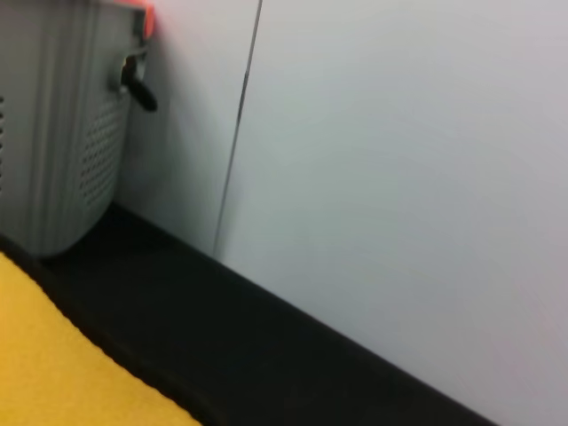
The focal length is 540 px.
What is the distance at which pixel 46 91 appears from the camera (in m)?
0.376

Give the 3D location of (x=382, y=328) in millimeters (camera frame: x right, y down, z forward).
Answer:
(86, 105, 497)

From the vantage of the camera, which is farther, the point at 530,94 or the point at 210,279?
the point at 210,279

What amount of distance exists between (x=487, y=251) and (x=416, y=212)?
6.5cm

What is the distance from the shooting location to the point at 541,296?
0.422 meters

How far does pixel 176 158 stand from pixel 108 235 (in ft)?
0.377

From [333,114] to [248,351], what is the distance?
0.222 metres

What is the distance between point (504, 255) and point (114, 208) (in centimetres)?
41.5

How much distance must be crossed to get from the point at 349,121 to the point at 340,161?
0.124 ft

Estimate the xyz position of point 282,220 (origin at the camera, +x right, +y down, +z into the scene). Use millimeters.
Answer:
(-7, 6, 535)

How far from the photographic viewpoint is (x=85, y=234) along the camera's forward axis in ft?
1.698

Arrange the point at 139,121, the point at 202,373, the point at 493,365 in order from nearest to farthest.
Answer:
1. the point at 202,373
2. the point at 493,365
3. the point at 139,121

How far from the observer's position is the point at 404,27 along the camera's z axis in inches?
17.39

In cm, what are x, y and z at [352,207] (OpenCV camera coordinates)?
(5.8, -0.7, 49.3)

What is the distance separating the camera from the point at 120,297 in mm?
428

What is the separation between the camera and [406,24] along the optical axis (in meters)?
0.441

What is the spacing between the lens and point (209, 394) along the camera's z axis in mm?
347

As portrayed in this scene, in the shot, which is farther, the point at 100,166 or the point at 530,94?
the point at 100,166

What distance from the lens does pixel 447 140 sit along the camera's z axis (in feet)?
1.440

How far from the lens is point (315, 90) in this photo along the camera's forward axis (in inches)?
19.43

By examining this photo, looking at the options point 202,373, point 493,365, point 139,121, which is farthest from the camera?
point 139,121

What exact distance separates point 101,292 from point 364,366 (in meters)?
0.219

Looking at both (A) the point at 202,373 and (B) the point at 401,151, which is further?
(B) the point at 401,151
